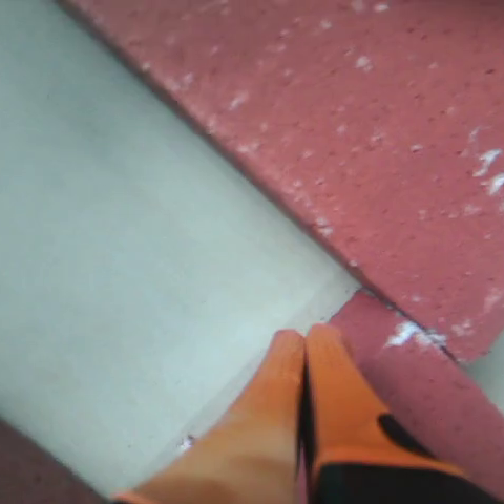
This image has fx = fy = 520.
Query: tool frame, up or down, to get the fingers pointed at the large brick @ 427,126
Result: up
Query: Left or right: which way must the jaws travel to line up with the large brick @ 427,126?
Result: right
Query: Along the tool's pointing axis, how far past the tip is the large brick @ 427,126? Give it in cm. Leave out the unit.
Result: 5.0
